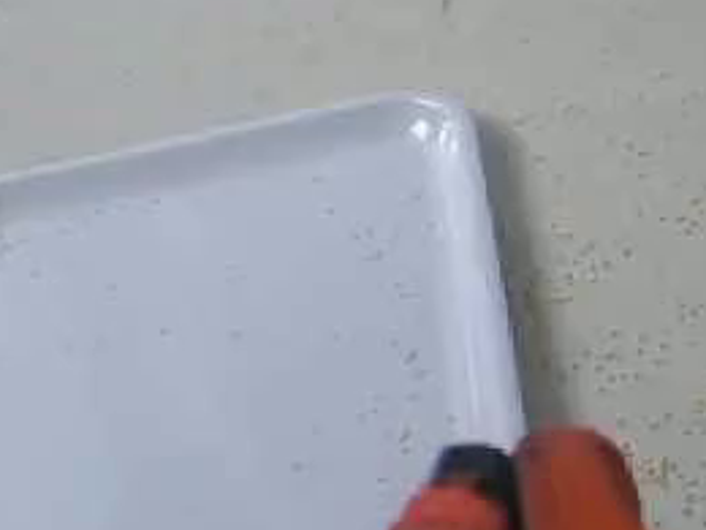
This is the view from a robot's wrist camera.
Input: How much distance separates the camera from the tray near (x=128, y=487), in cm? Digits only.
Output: 36.8
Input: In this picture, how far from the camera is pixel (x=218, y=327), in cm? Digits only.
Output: 40.7
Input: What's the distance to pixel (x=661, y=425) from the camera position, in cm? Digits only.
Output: 33.7
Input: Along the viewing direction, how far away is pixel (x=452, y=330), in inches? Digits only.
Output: 15.0
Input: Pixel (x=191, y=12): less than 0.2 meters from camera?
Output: No
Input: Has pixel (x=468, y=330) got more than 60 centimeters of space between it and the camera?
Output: No
